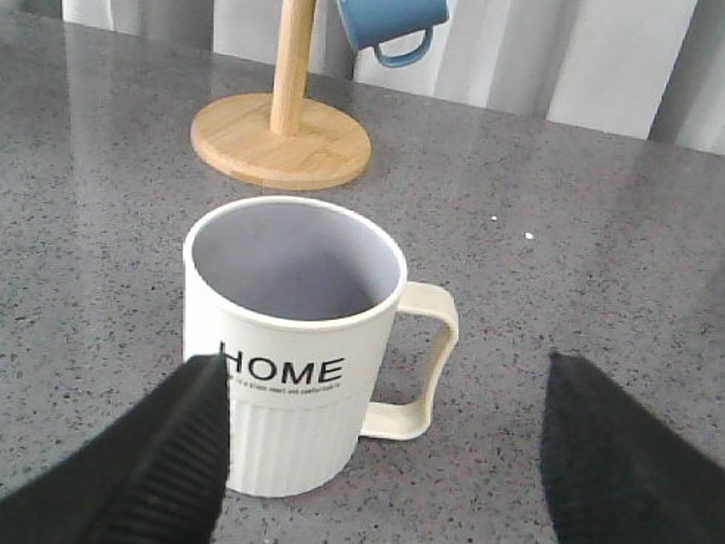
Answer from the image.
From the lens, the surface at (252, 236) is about 30.2 centimetres away.
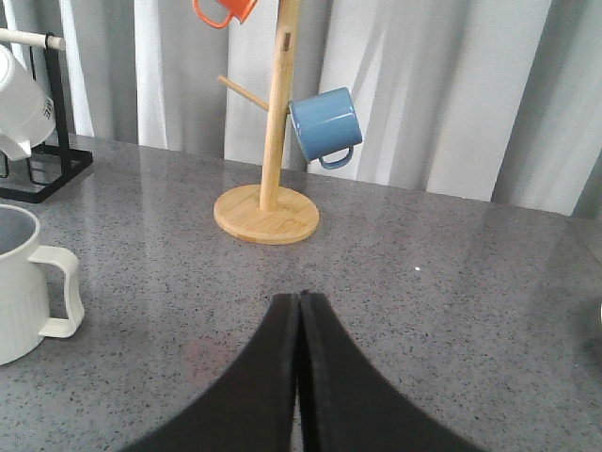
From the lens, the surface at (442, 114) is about 64.6 centimetres away.
